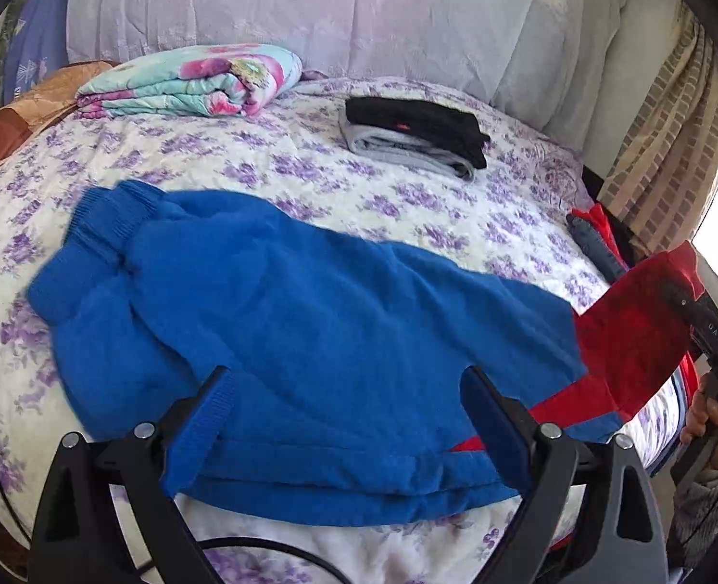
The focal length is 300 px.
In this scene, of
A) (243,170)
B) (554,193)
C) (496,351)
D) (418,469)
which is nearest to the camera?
(418,469)

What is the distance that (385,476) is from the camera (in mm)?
111

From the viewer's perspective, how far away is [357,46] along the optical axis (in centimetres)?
63.1

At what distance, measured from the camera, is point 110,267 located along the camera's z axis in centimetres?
10.6

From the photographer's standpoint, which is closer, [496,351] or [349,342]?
[349,342]

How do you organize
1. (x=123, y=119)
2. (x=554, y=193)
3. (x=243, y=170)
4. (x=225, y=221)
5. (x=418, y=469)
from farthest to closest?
(x=554, y=193) > (x=123, y=119) > (x=243, y=170) > (x=225, y=221) > (x=418, y=469)

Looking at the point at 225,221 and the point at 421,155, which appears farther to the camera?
the point at 421,155

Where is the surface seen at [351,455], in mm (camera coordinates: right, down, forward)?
(-3, 70, 114)

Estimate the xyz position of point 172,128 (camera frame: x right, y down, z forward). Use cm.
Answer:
(-27.5, -24.3, 32.4)

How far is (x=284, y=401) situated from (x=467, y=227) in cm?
30.9

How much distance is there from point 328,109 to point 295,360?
2.175 feet

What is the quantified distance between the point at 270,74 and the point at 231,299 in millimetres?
502

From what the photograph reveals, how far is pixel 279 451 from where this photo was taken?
0.11 metres

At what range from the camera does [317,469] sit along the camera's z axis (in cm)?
10.5

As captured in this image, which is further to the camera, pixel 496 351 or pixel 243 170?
pixel 243 170

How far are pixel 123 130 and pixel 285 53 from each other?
19.96 inches

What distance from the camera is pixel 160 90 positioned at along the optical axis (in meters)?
0.35

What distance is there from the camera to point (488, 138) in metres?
0.50

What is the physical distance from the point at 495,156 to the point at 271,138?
61.9 cm

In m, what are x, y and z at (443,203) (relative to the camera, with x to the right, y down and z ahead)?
(0.115, -0.119, 0.379)

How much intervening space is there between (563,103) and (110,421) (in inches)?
49.76

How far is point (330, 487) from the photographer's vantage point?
0.345ft

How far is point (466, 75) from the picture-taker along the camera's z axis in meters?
0.66
